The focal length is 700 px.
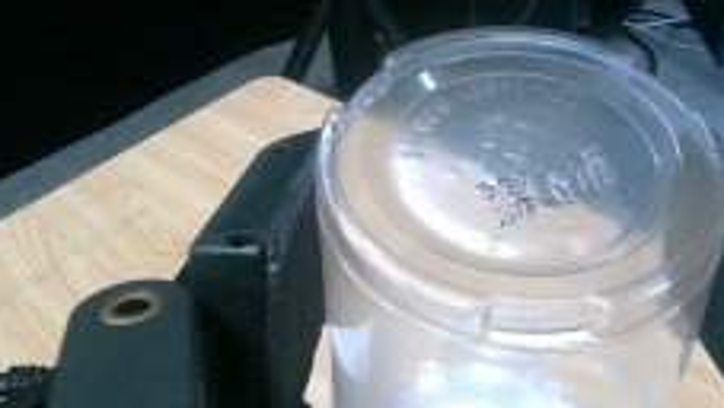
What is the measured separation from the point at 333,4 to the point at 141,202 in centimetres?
112.6

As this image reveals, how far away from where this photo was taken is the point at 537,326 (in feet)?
0.243

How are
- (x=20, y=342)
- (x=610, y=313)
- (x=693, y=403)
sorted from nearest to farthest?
1. (x=610, y=313)
2. (x=693, y=403)
3. (x=20, y=342)

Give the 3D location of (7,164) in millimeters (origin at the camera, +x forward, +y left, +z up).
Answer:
(1493, 716, 85)

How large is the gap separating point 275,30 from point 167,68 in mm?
298

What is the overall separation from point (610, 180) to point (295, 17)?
176.4 centimetres

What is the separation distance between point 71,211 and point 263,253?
0.513 metres

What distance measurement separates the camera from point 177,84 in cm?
165.8

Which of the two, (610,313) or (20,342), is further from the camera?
(20,342)

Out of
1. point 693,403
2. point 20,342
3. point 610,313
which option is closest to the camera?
point 610,313

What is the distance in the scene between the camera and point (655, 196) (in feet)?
0.262

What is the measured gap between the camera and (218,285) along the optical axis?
0.248 feet

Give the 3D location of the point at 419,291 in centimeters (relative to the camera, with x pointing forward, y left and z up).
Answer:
(7.5, -0.6, -0.9)

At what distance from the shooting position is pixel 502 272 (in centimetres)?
7.6

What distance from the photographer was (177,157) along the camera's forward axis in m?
0.584

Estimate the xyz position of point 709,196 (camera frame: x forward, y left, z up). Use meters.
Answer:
(0.079, -0.041, 0.001)

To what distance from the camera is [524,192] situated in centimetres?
8.3

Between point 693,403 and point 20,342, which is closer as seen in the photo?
point 693,403

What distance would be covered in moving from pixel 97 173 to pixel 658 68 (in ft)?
5.057

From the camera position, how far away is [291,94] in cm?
64.4

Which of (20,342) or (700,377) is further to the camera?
(20,342)

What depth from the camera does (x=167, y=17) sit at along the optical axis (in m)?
1.550

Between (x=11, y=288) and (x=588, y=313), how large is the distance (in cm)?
48.8
